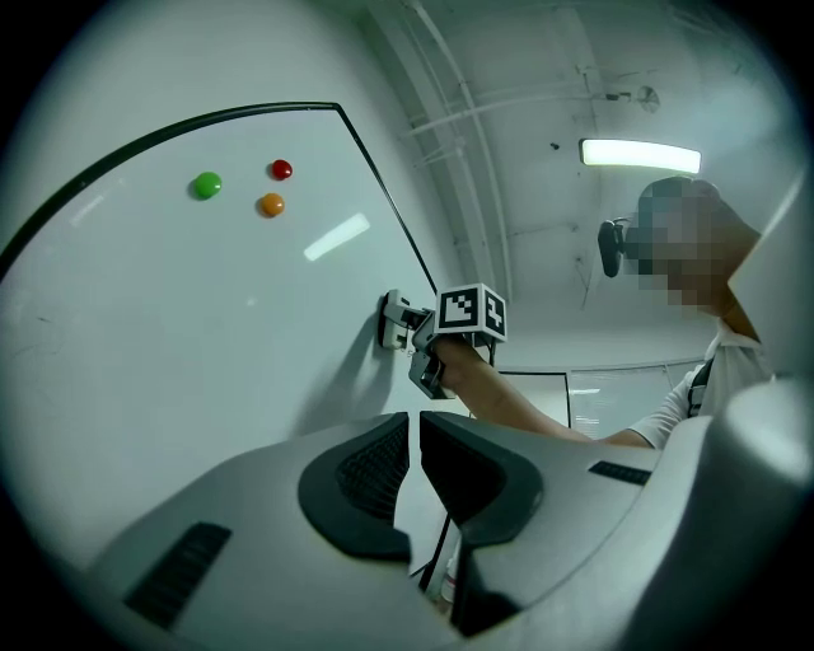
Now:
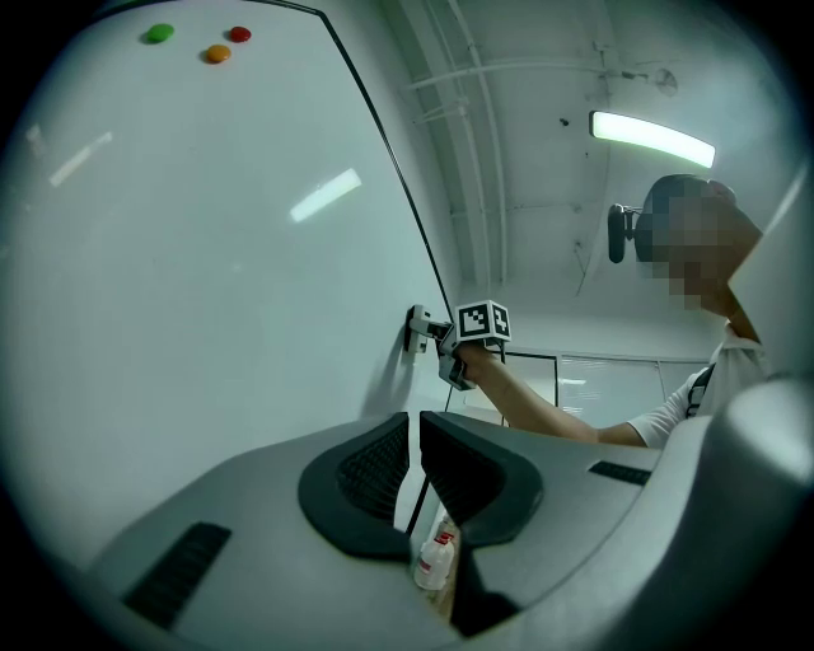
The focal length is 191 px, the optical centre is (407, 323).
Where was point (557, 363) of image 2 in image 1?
[568, 378]
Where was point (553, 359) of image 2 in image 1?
[564, 374]
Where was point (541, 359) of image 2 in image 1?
[551, 376]
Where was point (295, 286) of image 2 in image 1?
[360, 382]
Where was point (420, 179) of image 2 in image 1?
[424, 219]
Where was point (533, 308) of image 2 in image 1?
[540, 326]
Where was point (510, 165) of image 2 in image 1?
[507, 193]
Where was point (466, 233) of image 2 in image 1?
[469, 260]
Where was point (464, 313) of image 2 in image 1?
moved
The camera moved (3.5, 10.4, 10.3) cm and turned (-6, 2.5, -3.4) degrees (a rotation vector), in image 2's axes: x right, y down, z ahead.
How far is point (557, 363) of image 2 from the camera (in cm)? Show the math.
Match in image 1: (568, 378)
Lens distortion: too large to triangulate
Estimated depth ≈ 173.0 cm
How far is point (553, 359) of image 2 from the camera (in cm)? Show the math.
Match in image 1: (564, 374)
Lens distortion: too large to triangulate
Estimated depth ≈ 180.4 cm
